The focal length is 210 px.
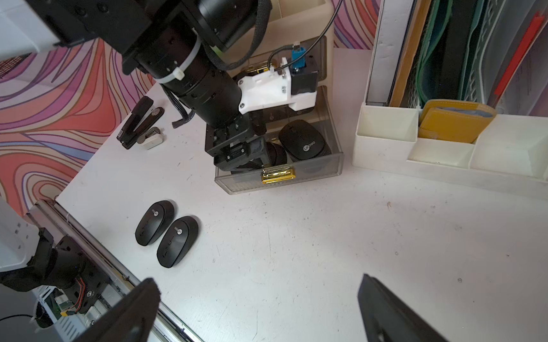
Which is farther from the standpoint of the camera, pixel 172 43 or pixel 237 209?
pixel 237 209

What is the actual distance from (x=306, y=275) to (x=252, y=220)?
13.6cm

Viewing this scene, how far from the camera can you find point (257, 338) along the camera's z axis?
335 mm

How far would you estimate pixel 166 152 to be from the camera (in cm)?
57.3

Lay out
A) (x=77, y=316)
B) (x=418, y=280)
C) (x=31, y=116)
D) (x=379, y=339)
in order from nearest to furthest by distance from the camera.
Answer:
(x=379, y=339), (x=418, y=280), (x=77, y=316), (x=31, y=116)

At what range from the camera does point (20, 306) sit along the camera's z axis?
17.30 inches

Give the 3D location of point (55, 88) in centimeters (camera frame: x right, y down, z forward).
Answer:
(-60.4, -21.4, 55.1)

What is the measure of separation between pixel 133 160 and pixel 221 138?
46.8cm

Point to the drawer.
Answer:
(317, 175)

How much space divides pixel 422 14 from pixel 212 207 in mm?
449

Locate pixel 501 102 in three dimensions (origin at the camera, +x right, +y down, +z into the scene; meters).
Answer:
(0.351, -0.099, 0.351)

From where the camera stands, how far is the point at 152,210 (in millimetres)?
460

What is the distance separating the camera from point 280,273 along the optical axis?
372 mm

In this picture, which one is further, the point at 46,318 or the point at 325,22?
the point at 46,318

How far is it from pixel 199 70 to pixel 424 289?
1.324 ft

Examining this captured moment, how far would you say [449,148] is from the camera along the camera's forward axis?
0.368m

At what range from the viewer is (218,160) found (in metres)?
0.269

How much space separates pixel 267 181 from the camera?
337mm
